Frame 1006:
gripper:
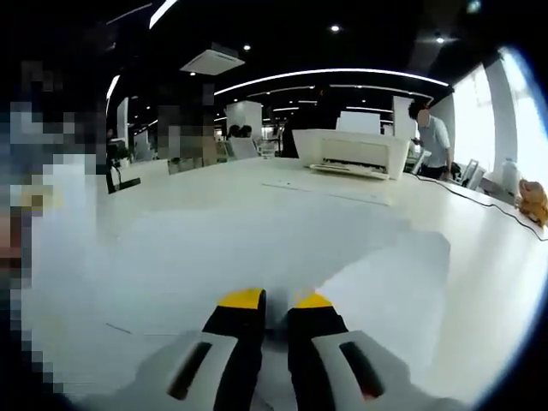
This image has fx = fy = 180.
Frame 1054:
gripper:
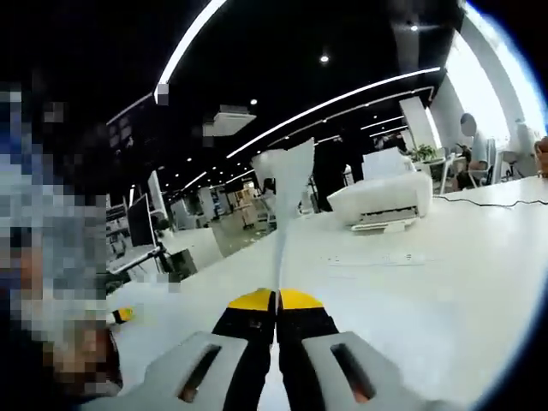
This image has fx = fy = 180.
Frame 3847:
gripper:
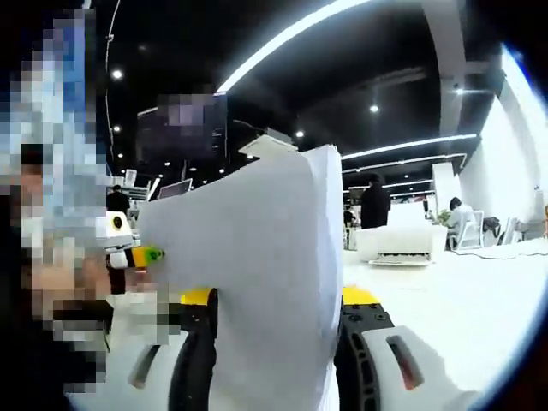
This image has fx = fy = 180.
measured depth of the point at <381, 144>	348.2 cm.
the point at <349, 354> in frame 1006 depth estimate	4.8 cm.
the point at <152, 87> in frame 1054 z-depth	159.8 cm.
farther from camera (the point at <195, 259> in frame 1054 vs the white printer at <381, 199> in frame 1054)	The point at <195, 259> in frame 1054.
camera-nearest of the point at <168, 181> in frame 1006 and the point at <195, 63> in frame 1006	The point at <168, 181> in frame 1006.
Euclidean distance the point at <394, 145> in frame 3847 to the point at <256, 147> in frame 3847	307.9 cm.
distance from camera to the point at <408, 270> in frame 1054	28.9 cm.
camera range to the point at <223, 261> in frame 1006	15.7 cm.
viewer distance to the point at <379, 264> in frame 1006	14.2 cm.
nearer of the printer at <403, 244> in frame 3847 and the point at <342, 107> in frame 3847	The printer at <403, 244> in frame 3847.
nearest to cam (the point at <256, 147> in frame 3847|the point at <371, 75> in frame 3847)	The point at <371, 75> in frame 3847.
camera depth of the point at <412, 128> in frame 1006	370.0 cm.
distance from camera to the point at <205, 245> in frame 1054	203.6 cm.
